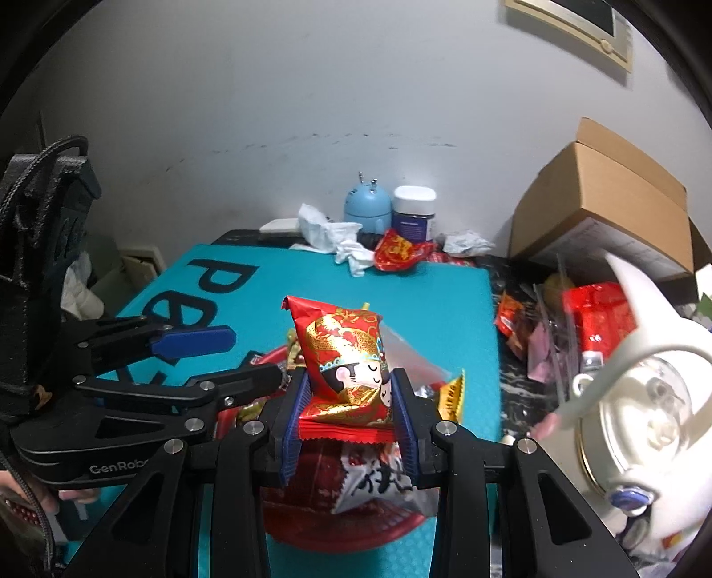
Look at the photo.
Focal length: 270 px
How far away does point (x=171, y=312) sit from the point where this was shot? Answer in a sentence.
In camera coordinates, point (x=171, y=312) has a depth of 14.6 inches.

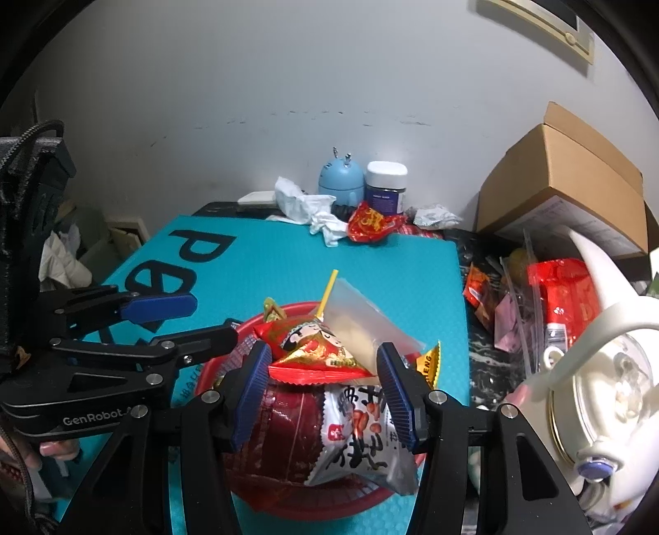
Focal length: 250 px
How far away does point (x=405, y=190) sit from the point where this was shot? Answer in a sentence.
In camera coordinates, point (x=405, y=190) has a depth of 17.0 inches.

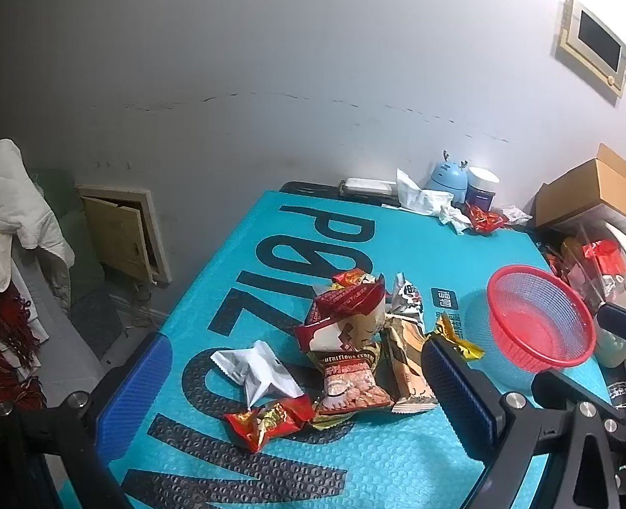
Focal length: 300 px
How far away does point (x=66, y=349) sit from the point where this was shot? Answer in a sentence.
In camera coordinates, point (x=66, y=349) has a depth of 18.0 inches.

